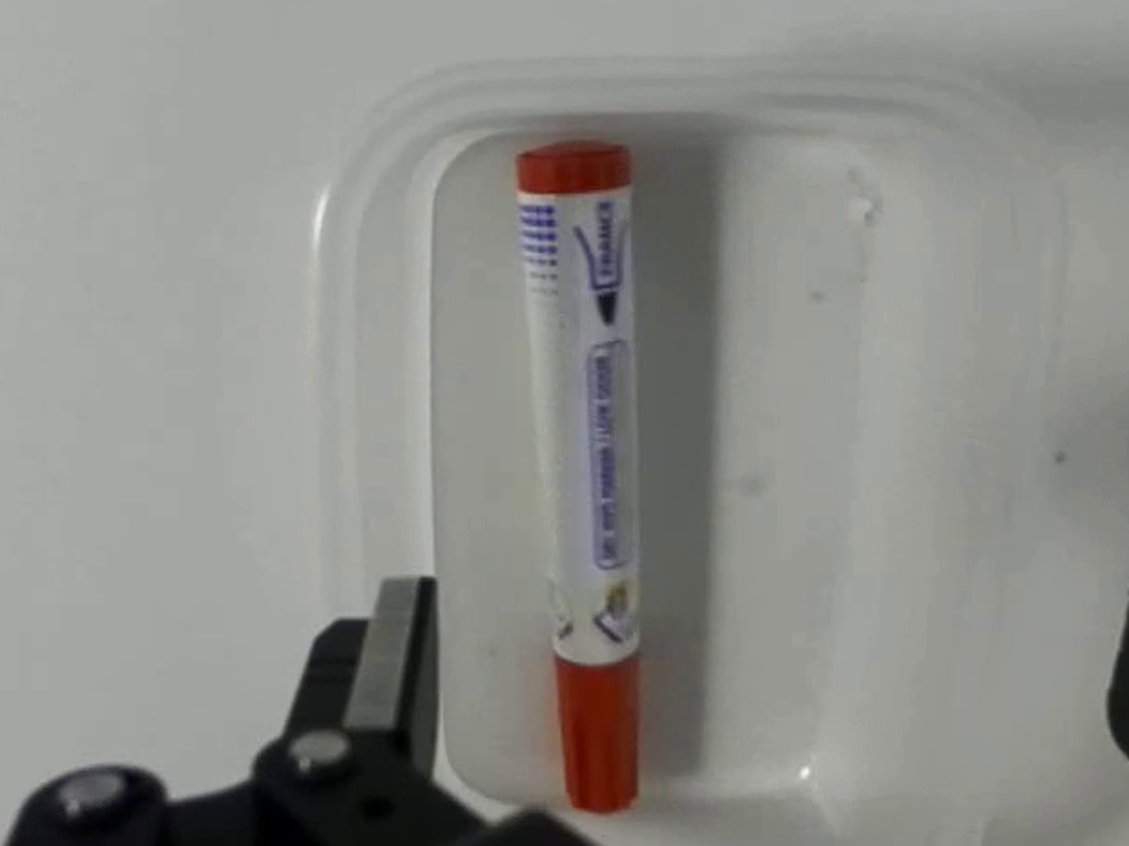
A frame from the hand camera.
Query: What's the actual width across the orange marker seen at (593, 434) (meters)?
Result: 0.018 meters
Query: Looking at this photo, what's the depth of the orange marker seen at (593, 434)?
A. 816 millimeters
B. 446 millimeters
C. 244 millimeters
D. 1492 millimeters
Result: C
